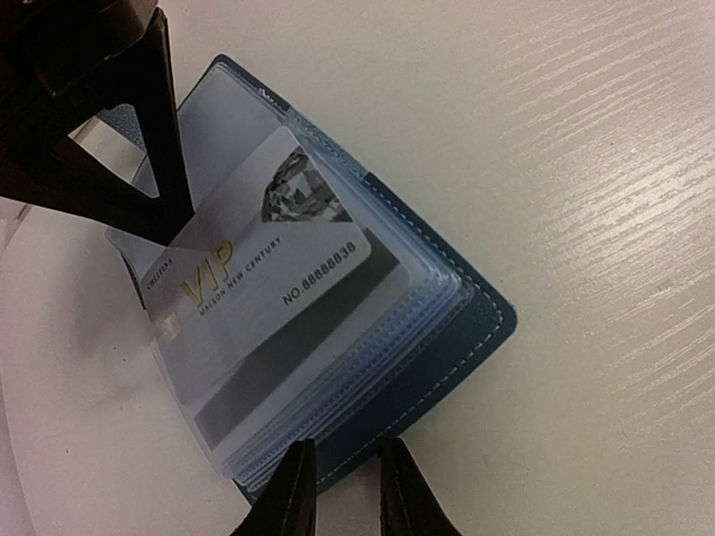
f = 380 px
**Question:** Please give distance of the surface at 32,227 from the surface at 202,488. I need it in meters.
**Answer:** Roughly 0.29 meters in a straight line.

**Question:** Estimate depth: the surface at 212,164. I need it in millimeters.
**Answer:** 123 millimeters.

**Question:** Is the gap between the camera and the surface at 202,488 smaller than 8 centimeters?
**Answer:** nope

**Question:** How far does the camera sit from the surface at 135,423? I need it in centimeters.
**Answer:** Its depth is about 15 centimeters.

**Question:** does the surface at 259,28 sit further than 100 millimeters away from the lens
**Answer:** yep

